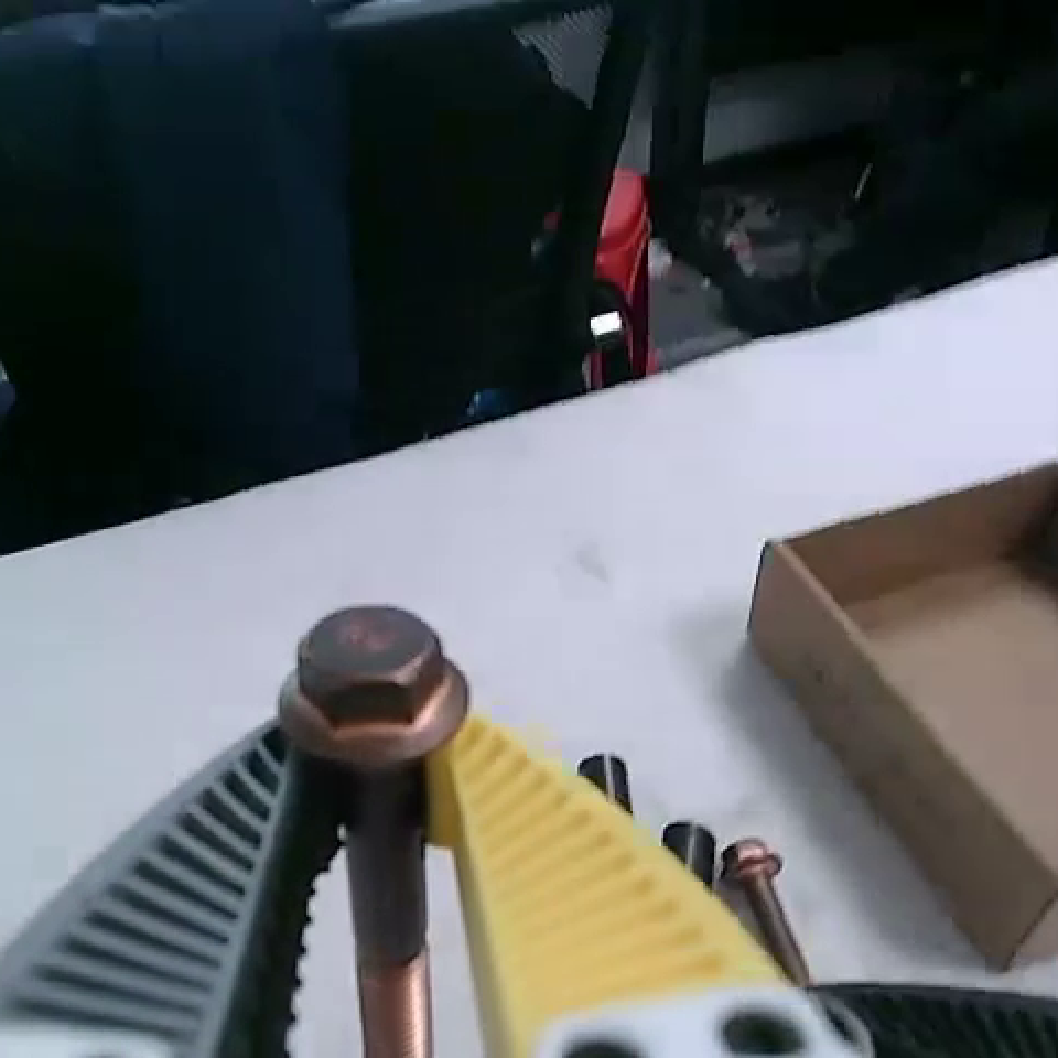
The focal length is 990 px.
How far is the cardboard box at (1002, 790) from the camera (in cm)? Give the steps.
Real size ≈ 19.2 cm
Opposite edges: (921, 502), (1048, 952)
Size in pixels = √((1048 - 921)² + (952 - 502)²) = 468 px
Distance from the camera = focal length · real size / size in pixels = 990 · 19.2 / 468 = 40.6 cm
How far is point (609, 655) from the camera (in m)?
0.449
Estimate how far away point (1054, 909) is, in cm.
31.3
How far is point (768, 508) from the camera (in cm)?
51.8
